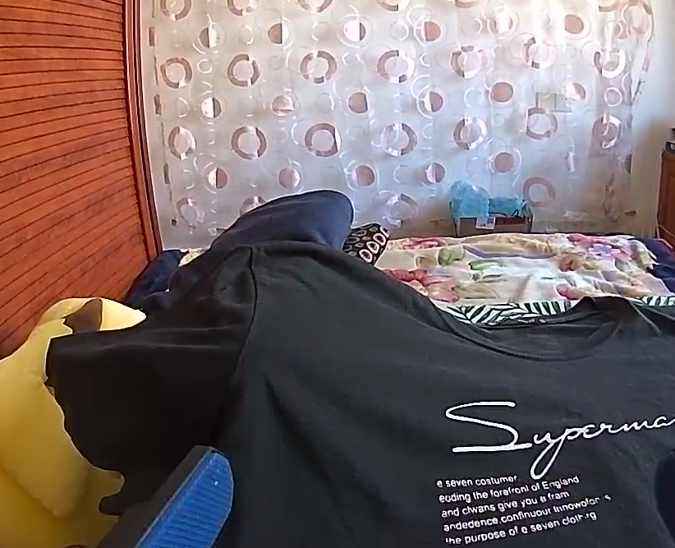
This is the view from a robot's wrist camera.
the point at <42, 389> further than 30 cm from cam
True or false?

True

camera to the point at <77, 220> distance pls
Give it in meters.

0.944

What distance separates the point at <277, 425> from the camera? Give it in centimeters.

29.2

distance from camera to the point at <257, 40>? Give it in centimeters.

194.4

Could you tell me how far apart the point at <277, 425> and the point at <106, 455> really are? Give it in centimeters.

14.5

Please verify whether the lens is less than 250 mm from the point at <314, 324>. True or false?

False

